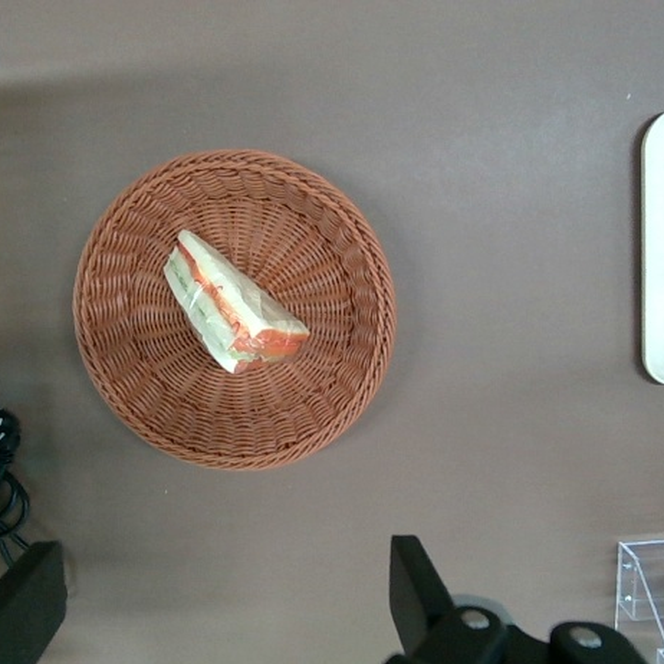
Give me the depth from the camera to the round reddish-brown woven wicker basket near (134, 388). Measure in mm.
Around 542 mm
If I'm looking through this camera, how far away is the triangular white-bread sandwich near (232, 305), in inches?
Around 17.5 in
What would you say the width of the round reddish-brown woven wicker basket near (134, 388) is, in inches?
Around 11.5 in
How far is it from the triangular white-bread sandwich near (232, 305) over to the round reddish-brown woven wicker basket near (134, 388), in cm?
Around 16.2 cm
